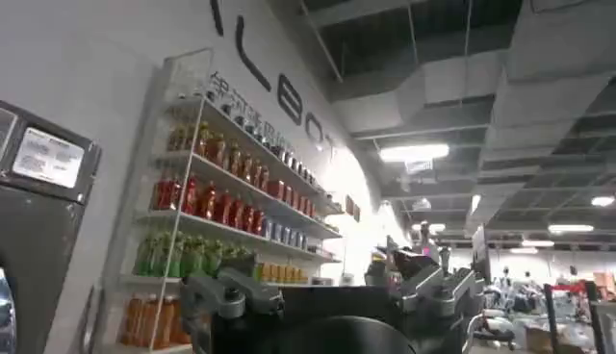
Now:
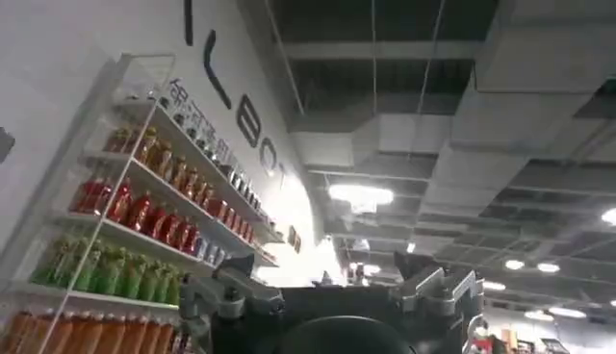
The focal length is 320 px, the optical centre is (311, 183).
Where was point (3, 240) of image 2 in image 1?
[106, 242]
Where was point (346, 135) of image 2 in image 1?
[390, 94]
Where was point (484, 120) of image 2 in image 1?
[545, 46]
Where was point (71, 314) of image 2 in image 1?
[170, 297]
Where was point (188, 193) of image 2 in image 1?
[246, 178]
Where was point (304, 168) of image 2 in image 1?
[351, 137]
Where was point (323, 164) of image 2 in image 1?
[370, 129]
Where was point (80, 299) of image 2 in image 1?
[175, 284]
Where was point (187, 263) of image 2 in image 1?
[257, 243]
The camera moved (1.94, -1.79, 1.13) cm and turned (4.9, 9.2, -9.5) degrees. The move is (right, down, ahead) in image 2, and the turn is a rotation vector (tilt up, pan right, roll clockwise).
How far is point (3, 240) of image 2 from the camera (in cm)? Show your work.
Same point in image 1: (106, 242)
Lens distortion: small
Corrected for the turn = (106, 242) rotated by (-4.9, -9.2, 9.5) degrees = (9, 236)
Shift in x = 9 - 3 = 6 px, too small to triangulate
Depth ≈ 137.6 cm
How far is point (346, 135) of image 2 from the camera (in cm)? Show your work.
Same point in image 1: (390, 94)
Lens distortion: small
Corrected for the turn = (390, 94) rotated by (-4.9, -9.2, 9.5) degrees = (347, 134)
Shift in x = 347 - 346 = 1 px, too small to triangulate
Depth ≈ 493.0 cm
